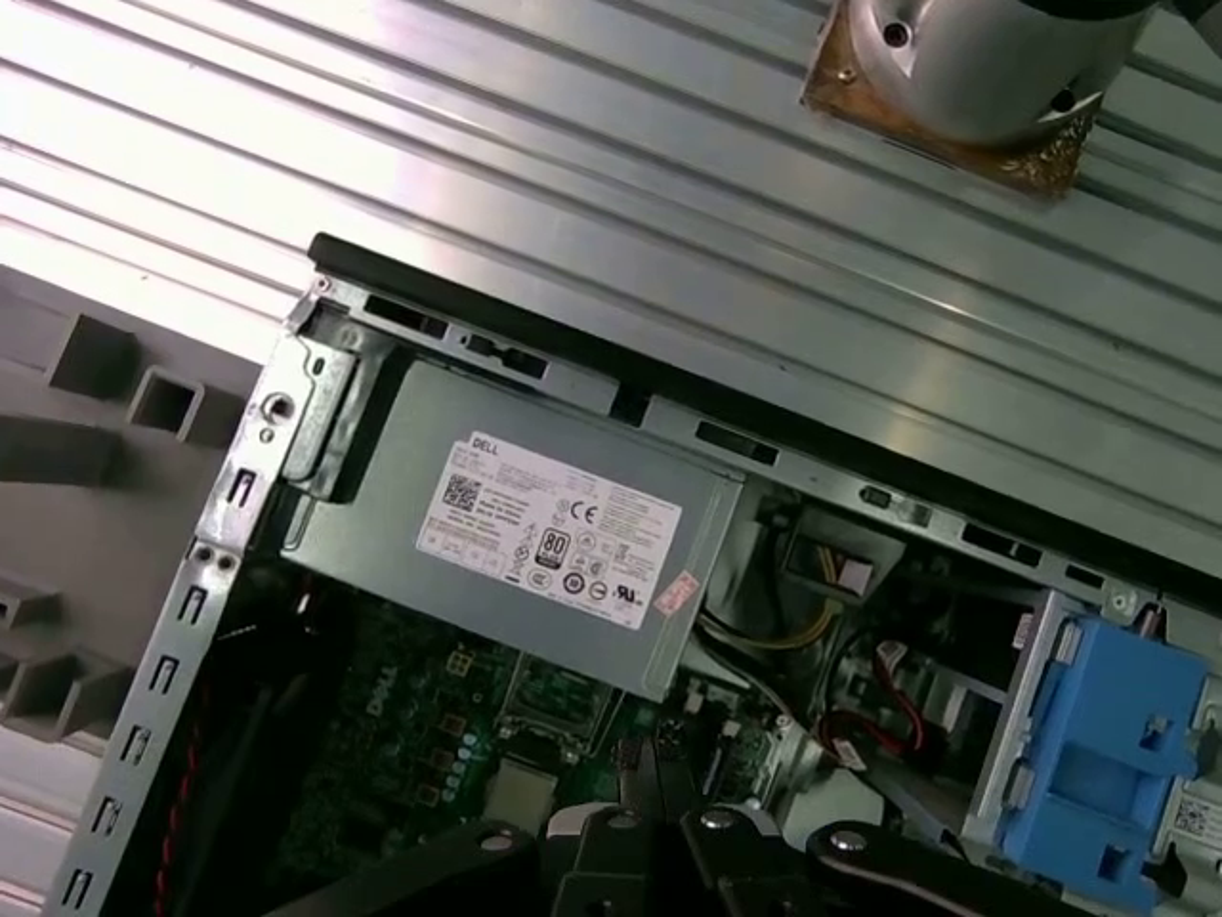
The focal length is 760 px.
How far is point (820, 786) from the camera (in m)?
0.398
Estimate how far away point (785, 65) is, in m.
0.426
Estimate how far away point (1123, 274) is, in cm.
42.7
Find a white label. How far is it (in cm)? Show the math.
Location: (520, 516)
Edge pixels: (437, 486), (660, 570)
Size in the image = sqrt((660 - 437)**2 + (570 - 486)**2) = 238 px
Actual size ~ 7.8 cm
Depth = focal length * actual size / size in the image = 760 * 7.8 / 238 = 24.9 cm
